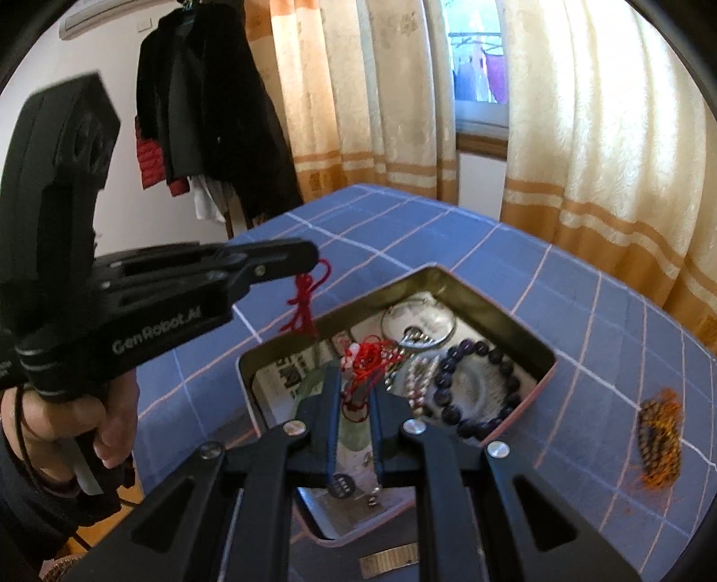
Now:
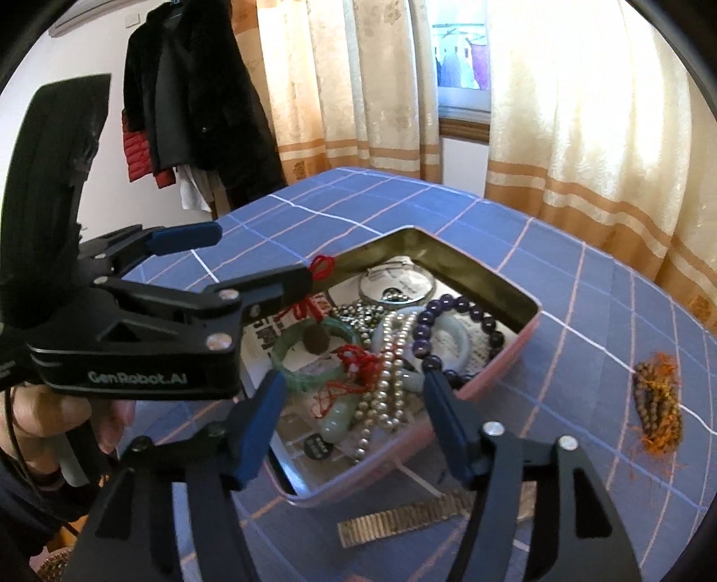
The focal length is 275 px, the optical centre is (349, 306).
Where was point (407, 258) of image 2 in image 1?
[428, 294]
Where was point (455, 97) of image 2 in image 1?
[471, 111]
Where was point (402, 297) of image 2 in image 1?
[423, 337]
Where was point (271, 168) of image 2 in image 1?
[286, 180]
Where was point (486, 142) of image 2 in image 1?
[504, 159]
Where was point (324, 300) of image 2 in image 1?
[346, 339]
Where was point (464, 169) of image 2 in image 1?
[480, 186]
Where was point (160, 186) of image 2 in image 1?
[174, 194]
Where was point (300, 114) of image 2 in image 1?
[315, 125]
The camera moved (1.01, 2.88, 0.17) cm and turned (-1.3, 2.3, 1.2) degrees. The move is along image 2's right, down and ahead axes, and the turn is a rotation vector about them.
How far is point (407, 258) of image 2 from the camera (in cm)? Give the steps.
In image 1: (428, 294)
Lens distortion: small
Corrected for the turn = (428, 294) rotated by (1.3, -2.3, -1.2) degrees = (416, 286)
Disparity in y = 286 − 258 = 28 px
Pixels from centre = 286 − 306 = -20 px
Depth = (focal length × move down − pixels from centre × move ahead) ÷ disparity = (275 × 2.88 − (-20) × 0.17) ÷ 28 = (792 − (-3.4)) ÷ 28 = 795.4 ÷ 28 = 28.4 cm
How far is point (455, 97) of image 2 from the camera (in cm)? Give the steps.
In image 1: (471, 111)
Lens distortion: too large to triangulate
Depth ≈ 64.7 cm
